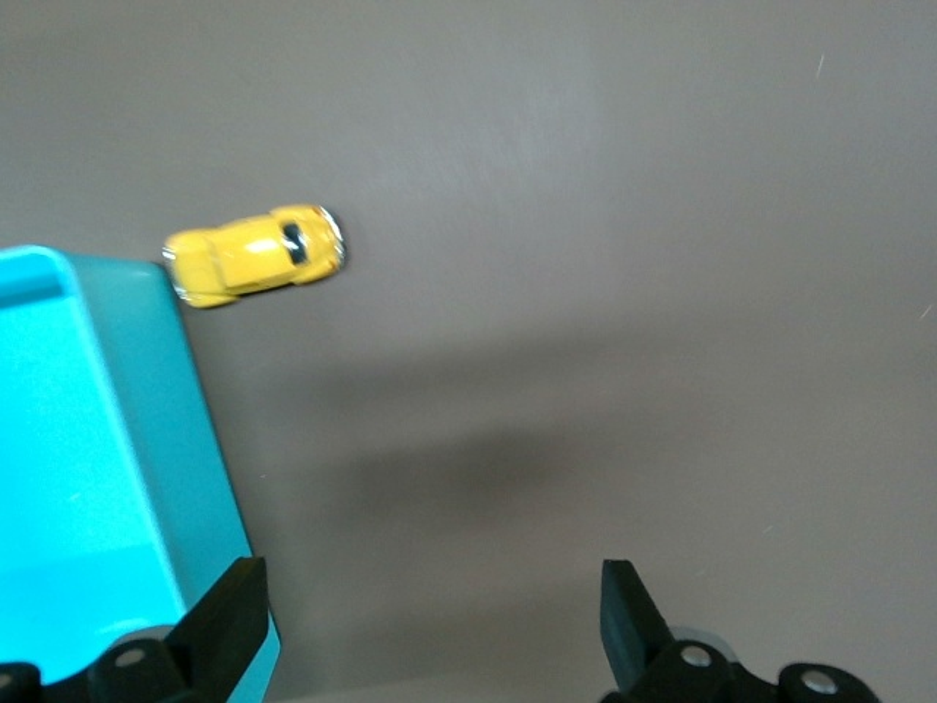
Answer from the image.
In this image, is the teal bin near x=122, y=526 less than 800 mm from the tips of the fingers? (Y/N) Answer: Y
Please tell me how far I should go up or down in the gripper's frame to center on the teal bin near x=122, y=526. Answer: 82 mm down
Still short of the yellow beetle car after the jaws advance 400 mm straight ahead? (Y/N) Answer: N
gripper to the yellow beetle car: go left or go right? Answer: left
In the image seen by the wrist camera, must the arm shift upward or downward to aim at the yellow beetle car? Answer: up
